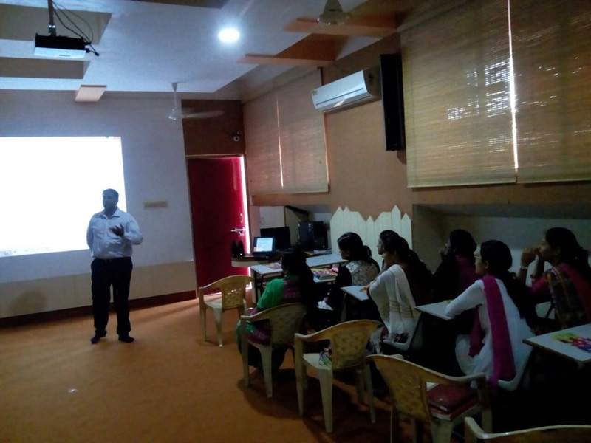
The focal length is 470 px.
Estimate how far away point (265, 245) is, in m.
5.62
